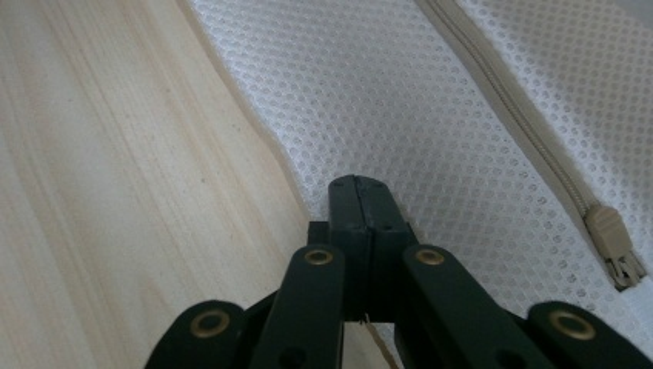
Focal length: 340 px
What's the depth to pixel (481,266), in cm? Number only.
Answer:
10.1
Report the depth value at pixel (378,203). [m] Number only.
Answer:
0.078
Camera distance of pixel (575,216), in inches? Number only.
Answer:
4.5
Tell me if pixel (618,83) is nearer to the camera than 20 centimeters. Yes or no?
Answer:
yes
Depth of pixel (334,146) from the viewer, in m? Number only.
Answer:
0.105
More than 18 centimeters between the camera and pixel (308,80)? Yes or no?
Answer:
no
